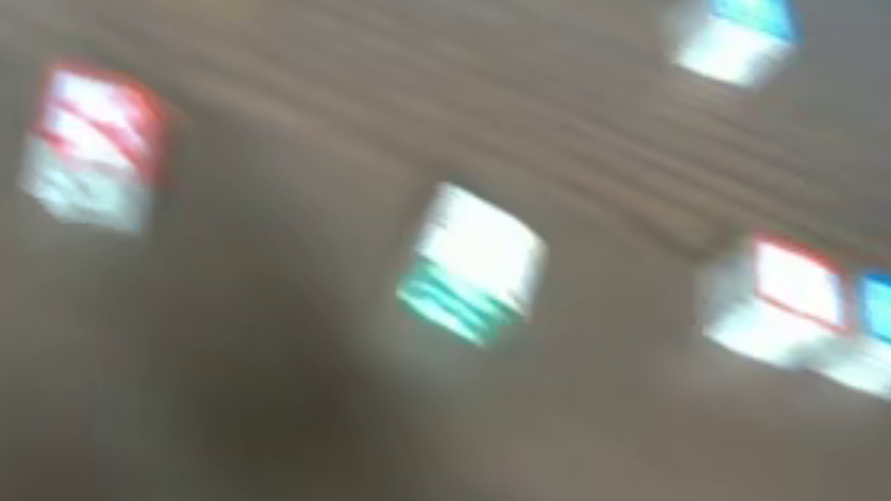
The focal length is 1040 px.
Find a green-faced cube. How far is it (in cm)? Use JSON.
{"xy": [467, 285], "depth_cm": 31.8}
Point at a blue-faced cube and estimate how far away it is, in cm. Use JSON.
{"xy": [729, 27], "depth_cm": 41.8}
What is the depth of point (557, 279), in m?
0.37
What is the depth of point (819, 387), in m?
0.38
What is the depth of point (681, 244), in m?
0.39
